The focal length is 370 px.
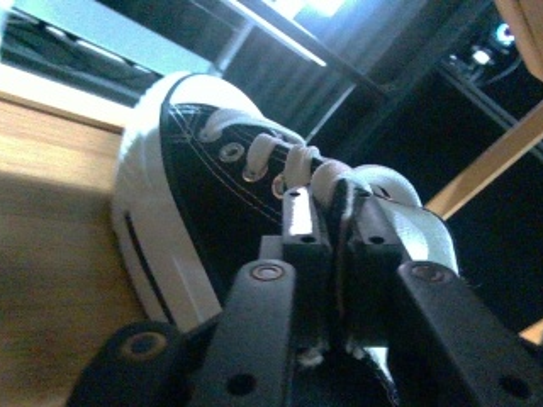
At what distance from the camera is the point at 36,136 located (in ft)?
0.50

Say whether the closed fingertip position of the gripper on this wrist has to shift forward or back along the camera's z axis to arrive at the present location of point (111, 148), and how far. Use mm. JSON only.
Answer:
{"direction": "forward", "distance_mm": 62}

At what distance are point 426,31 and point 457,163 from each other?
1.537ft

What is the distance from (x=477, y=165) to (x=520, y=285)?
84.5cm

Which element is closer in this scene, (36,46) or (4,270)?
(4,270)

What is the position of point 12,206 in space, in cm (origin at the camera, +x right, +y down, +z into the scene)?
(-8.6, 0.1, 12.5)

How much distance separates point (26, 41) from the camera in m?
1.35

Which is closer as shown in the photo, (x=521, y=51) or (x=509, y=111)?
(x=521, y=51)

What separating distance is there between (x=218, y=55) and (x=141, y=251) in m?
1.50

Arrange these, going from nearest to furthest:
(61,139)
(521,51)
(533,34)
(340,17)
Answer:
(61,139)
(533,34)
(521,51)
(340,17)

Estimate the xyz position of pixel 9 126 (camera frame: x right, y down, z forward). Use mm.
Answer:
(-102, -30, 147)

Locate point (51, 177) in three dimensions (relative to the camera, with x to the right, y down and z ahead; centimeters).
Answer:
(-8.3, -1.0, 14.2)

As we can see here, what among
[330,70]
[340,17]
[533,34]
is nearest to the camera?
[533,34]

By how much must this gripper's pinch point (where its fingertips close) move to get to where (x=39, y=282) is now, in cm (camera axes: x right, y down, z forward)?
(-8.6, 1.7, 0.2)

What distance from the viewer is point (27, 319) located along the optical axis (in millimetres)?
104

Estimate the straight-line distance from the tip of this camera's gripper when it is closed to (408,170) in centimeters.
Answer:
124.3

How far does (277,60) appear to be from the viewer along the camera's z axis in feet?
4.66

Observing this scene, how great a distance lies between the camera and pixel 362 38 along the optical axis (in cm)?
124.5

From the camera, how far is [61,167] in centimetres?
14.9

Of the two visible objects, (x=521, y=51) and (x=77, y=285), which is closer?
(x=77, y=285)

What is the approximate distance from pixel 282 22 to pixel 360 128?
50.8 cm

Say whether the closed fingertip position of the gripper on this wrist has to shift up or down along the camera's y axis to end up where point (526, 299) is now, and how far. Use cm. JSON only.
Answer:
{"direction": "down", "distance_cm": 25.3}

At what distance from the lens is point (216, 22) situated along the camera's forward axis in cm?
141.1

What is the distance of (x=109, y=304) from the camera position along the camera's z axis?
0.12 metres

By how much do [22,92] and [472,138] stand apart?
121.9 cm

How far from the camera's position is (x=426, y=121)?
50.15 inches

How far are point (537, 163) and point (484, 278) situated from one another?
1.153 ft
